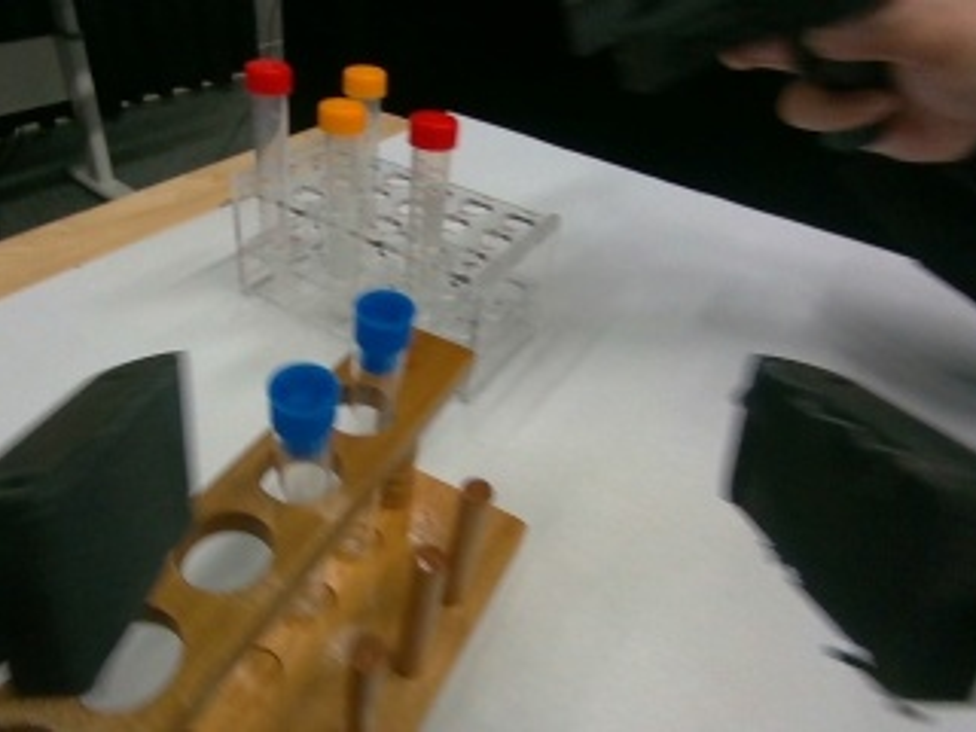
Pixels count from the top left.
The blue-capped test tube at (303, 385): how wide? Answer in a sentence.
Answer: The span of the blue-capped test tube at (303, 385) from edge to edge is 1.2 cm.
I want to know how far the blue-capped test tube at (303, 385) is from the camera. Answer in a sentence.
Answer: The camera is separated from the blue-capped test tube at (303, 385) by 15.2 cm.
